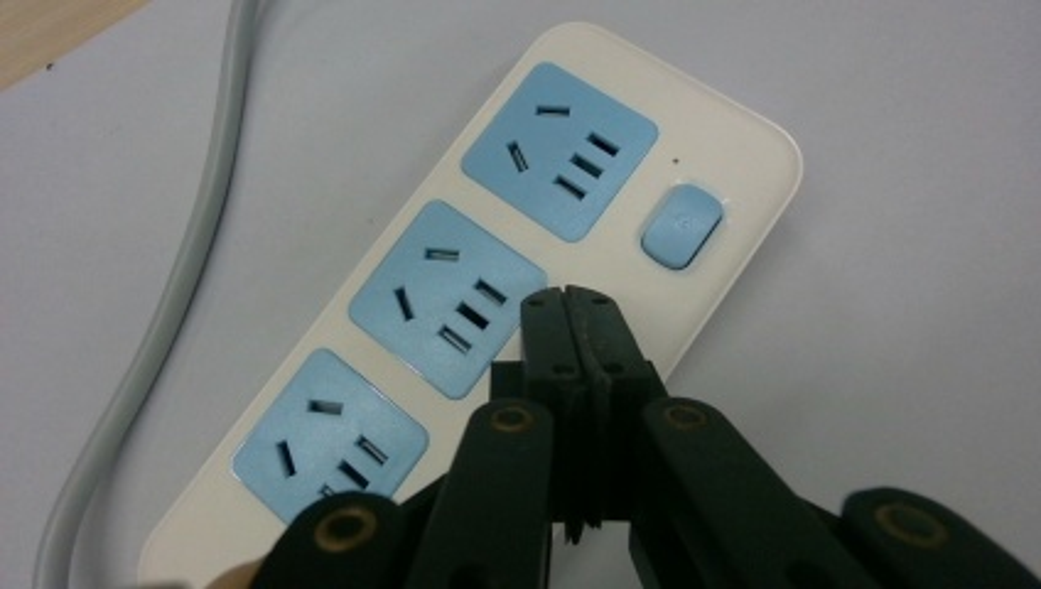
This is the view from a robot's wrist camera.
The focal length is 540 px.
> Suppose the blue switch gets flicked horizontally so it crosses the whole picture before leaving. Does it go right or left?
left
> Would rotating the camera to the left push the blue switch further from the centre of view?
yes
